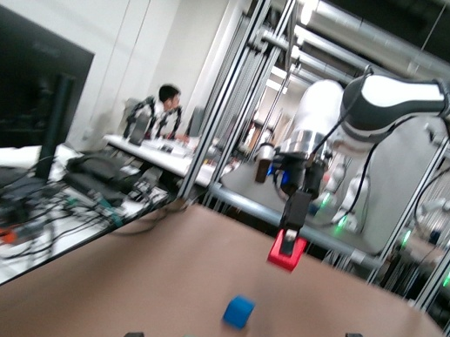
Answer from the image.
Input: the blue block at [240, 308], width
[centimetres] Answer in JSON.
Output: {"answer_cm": 4.9}
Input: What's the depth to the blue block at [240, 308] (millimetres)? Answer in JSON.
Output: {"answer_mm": 730}
